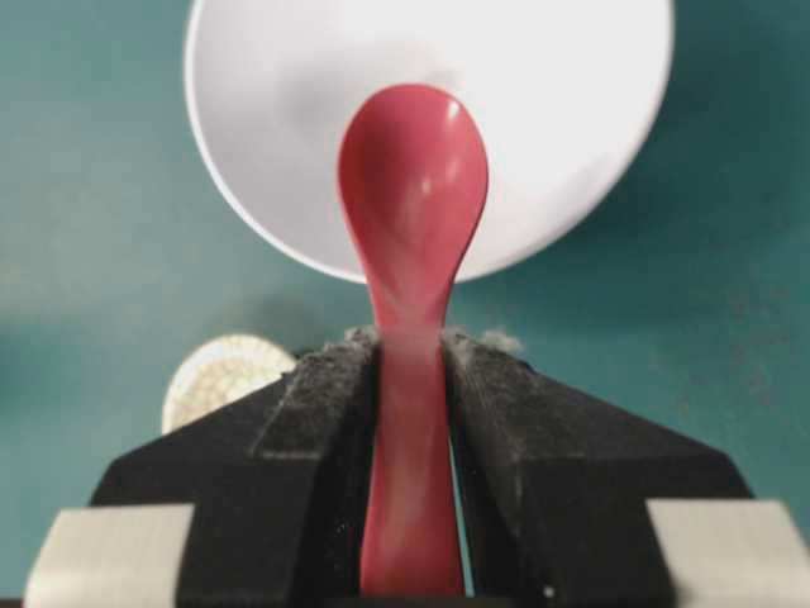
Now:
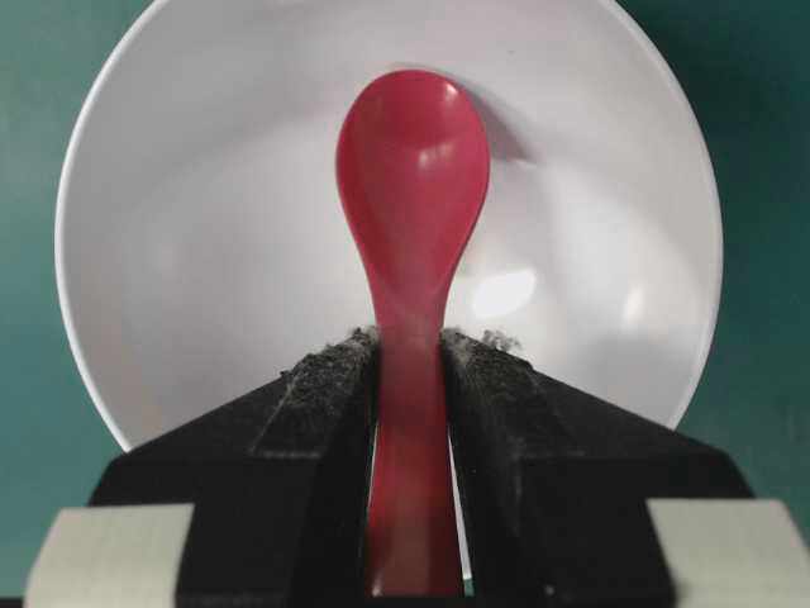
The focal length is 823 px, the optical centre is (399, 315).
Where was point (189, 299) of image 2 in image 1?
[281, 137]
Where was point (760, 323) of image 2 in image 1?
[741, 128]
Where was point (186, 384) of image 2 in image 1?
[279, 189]
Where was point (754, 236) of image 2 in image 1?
[726, 62]
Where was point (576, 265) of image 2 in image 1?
[582, 80]
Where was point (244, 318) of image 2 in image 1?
[324, 160]
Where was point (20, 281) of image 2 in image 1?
[143, 190]
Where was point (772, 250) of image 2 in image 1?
[742, 70]
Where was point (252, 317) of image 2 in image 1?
[329, 160]
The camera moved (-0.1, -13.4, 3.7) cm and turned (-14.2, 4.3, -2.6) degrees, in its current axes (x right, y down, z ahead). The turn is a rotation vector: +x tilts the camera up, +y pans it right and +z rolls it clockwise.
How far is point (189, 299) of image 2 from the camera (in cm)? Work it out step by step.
Match in image 1: (281, 137)
Lens distortion: small
Corrected for the turn = (281, 137) rotated by (14.2, -4.3, 2.6) degrees = (217, -106)
Shift in y = -106 - 299 = -405 px
Pixels from centre = -106 - 315 = -421 px
Depth = (focal length * move down - pixels from centre * move ahead) / shift = (823 * (-13.4) - (-421) * 3.7) / (-405) = (-11028.2 - (-1557.7)) / (-405) = -9470.5 / (-405) = 23.4 cm
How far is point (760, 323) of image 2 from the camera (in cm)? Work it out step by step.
Match in image 1: (741, 128)
Lens distortion: small
Corrected for the turn = (741, 128) rotated by (14.2, -4.3, 2.6) degrees = (711, -79)
Shift in y = -79 - 323 = -402 px
Pixels from centre = -79 - 315 = -394 px
Depth = (focal length * move down - pixels from centre * move ahead) / shift = (823 * (-13.4) - (-394) * 3.7) / (-402) = (-11028.2 - (-1457.8)) / (-402) = -9570.4 / (-402) = 23.8 cm
